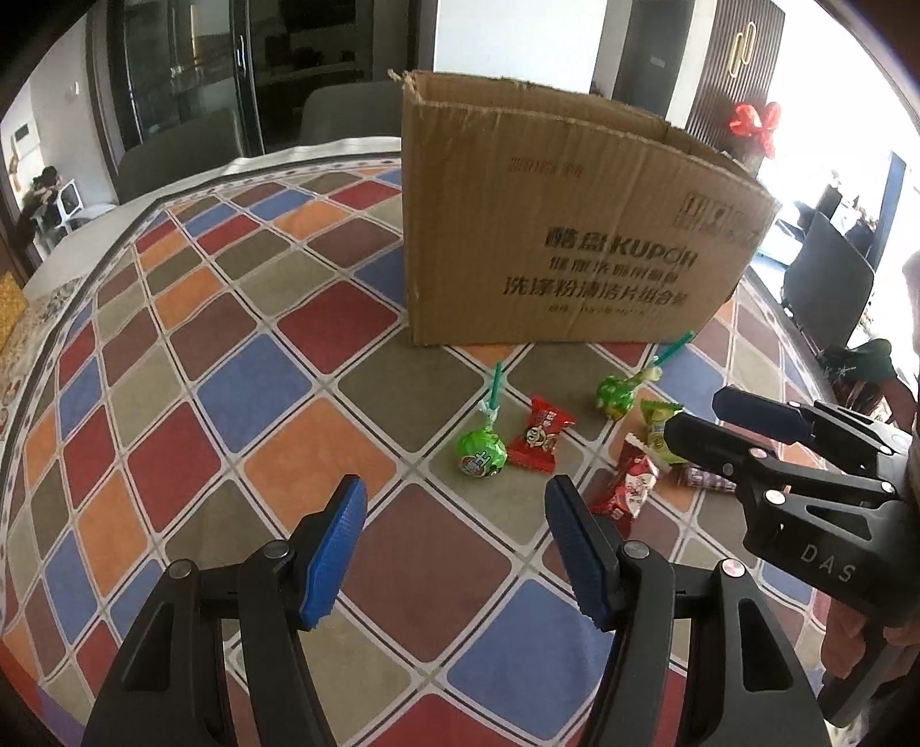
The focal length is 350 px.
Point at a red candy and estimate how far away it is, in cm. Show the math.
Position in the image: (532, 450)
Endpoints: (526, 467), (555, 407)
Size in pixels = √((555 - 526)² + (467 - 407)²) = 67 px
True size ≈ 3.7 cm
Distance from the camera = focal length · true size / size in pixels = 350 · 3.7 / 67 = 19.3 cm
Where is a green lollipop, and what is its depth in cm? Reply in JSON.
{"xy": [483, 455], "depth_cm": 16.5}
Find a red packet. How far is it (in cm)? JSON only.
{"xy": [627, 491], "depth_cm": 16.0}
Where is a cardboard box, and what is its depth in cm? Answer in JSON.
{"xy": [557, 216], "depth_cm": 14.7}
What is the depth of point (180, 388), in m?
0.20
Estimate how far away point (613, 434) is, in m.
0.20
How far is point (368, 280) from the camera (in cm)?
26.5
